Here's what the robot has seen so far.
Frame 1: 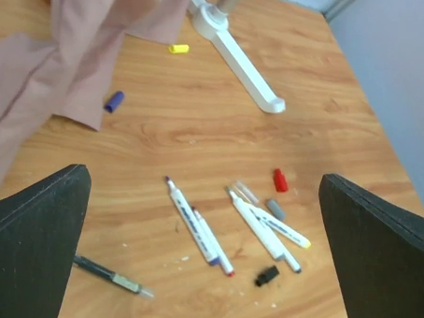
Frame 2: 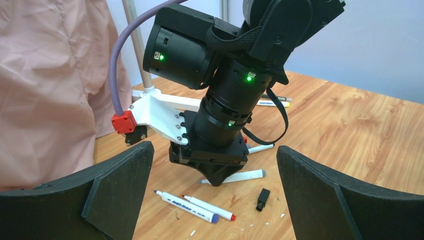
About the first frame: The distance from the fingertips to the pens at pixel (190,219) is 0.314 m.
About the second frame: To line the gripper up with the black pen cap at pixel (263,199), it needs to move 0.068 m right.
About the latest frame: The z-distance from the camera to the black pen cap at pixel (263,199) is 0.308 m.
